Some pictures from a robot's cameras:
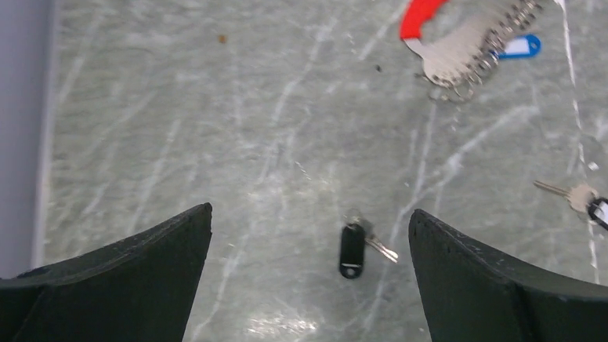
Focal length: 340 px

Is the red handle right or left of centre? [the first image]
right

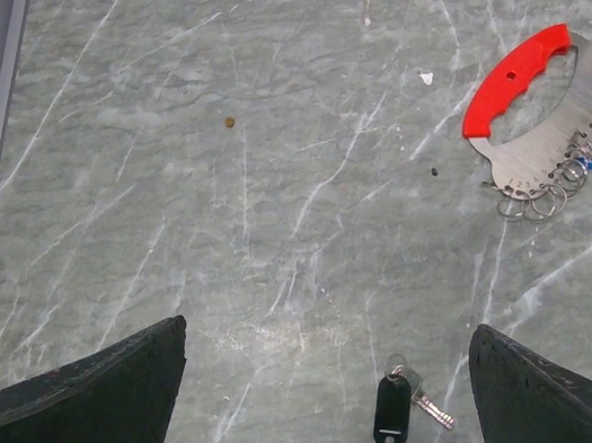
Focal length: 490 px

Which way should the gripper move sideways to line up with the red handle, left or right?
right

